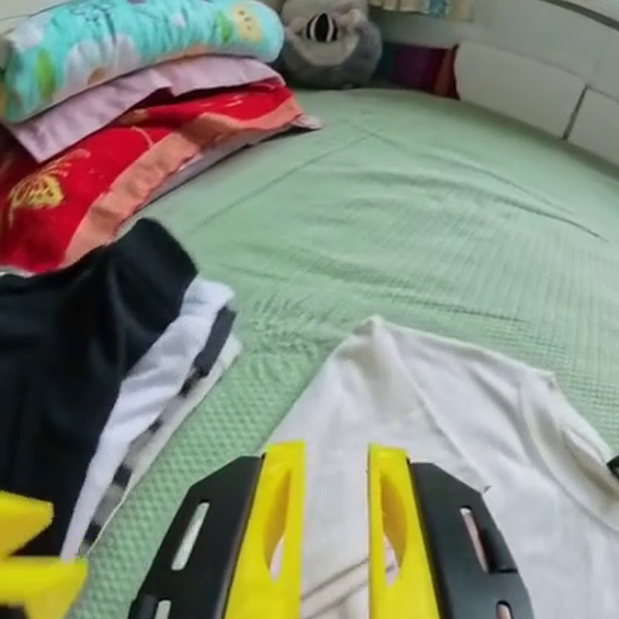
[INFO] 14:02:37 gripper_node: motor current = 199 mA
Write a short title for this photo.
Folding laundry on a bed
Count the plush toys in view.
There is one plush toy in view.
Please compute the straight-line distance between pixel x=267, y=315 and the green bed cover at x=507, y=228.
39.6 cm.
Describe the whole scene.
A white garment lies spread out on a green bed cover in front of a black and yellow gripper. A stack of folded dark and white clothes sits to the left, with a pile of colourful bedding or pillows behind it. A grey plush toy rests at the far side of the bed.
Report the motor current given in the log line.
The motor current is 199 mA.
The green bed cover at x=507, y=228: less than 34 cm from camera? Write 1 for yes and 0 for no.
0
